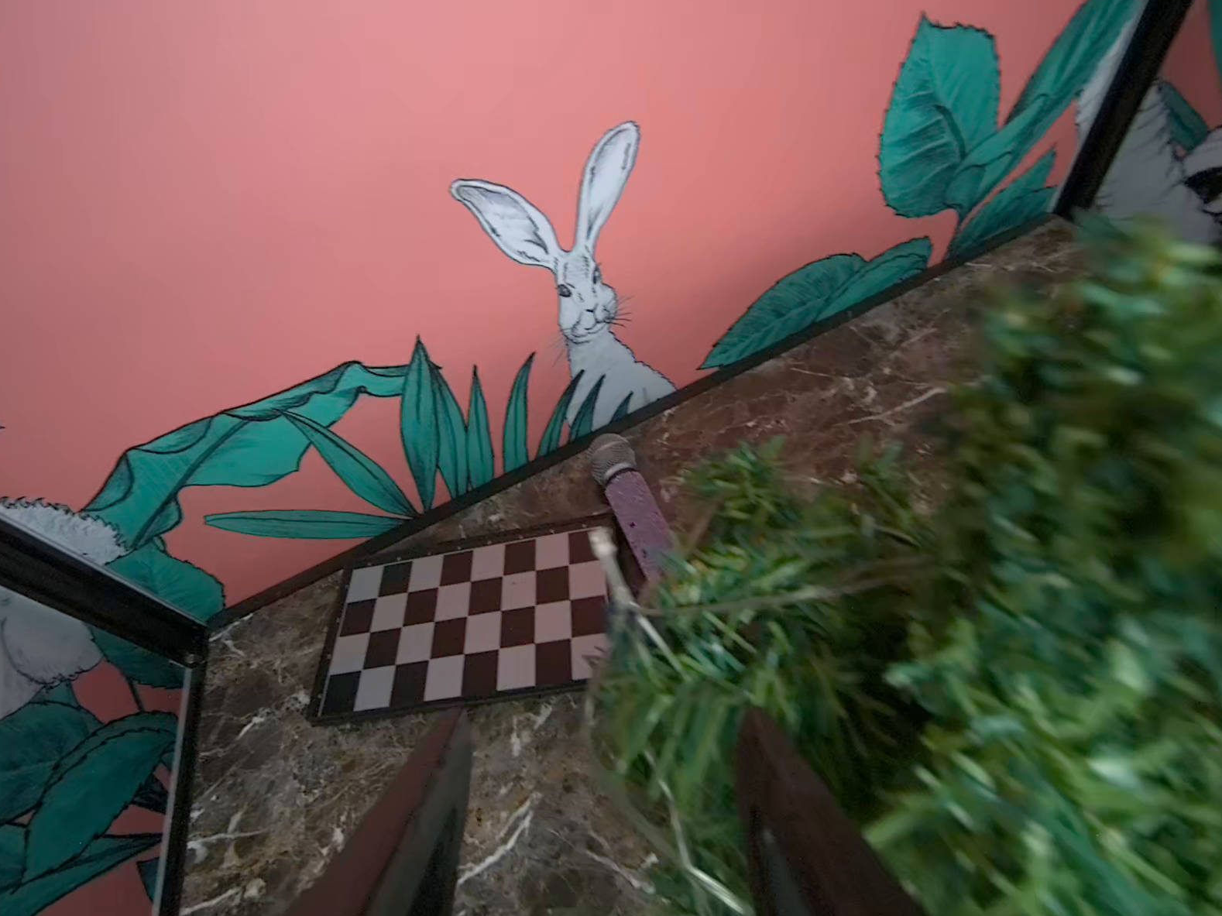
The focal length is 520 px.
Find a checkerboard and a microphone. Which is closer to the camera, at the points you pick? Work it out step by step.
Checkerboard: at (481, 622), depth ~ 46.3 cm
Microphone: at (615, 468), depth ~ 52.0 cm
Compare the depths: 46.3 < 52.0
Answer: checkerboard
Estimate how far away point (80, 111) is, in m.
0.310
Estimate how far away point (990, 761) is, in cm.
9.3
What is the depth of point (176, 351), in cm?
40.9
